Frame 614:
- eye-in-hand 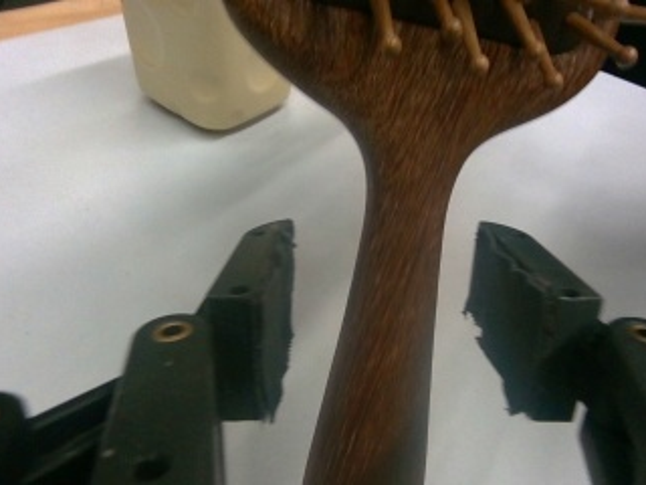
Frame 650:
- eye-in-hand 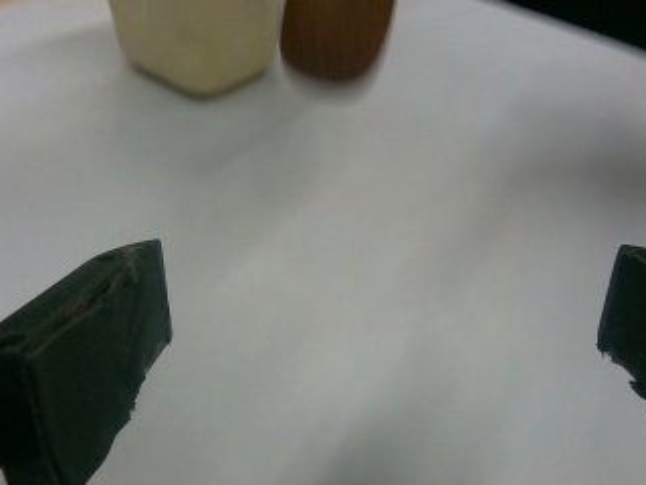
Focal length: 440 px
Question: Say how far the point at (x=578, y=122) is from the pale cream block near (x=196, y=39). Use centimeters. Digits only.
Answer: 27.6

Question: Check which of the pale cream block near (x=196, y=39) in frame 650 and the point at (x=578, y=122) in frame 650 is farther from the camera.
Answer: point at (x=578, y=122) in frame 650

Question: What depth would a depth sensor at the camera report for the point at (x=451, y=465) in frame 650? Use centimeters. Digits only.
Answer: 14.9

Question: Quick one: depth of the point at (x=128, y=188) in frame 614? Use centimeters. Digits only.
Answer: 24.1

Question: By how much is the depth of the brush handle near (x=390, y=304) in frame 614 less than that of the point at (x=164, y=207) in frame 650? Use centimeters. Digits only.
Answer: 13.5

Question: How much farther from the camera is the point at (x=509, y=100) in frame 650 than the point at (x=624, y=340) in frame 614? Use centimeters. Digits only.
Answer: 26.5

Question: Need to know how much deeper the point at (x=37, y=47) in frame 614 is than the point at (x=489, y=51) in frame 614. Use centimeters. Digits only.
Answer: 25.2

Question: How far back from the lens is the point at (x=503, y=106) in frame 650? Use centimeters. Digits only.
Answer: 32.3

